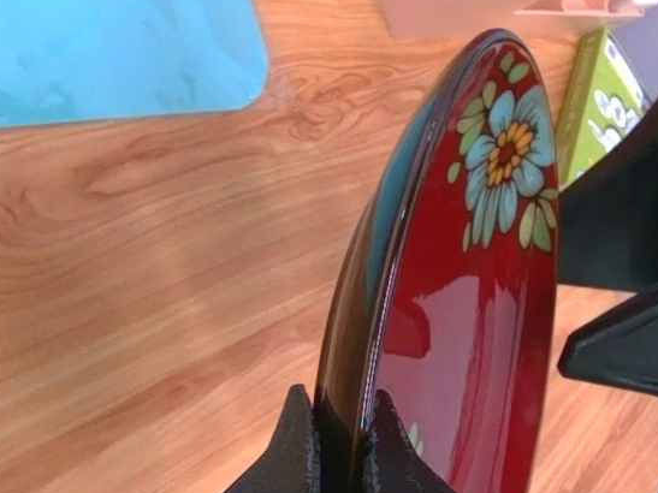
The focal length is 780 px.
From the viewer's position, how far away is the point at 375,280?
122 millimetres

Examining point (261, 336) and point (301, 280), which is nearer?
point (261, 336)

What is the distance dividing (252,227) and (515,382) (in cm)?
20.0

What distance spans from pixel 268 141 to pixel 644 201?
0.624ft

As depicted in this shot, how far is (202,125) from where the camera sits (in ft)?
1.229

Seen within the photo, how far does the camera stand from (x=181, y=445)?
1.070ft

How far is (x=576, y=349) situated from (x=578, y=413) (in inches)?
14.74

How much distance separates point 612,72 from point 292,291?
42.4 centimetres

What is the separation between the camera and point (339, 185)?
0.433 meters

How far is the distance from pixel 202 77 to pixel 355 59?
0.119m

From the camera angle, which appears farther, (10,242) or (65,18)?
(65,18)

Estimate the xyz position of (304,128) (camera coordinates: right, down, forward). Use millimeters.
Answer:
(-13, -62, 425)

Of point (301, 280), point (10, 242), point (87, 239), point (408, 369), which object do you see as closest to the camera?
point (408, 369)

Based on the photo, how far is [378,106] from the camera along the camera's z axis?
474 mm

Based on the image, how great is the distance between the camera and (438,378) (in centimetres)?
17.7

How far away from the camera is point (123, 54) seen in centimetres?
35.3

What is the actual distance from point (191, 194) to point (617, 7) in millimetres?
461

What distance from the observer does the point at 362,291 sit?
0.402ft

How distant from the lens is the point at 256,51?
0.412m

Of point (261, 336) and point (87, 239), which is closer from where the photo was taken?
point (87, 239)

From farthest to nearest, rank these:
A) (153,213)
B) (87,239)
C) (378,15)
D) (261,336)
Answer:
1. (378,15)
2. (261,336)
3. (153,213)
4. (87,239)

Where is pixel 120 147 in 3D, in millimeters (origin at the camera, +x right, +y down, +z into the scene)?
(-89, -42, 340)

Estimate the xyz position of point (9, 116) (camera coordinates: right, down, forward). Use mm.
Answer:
(-123, -50, 308)
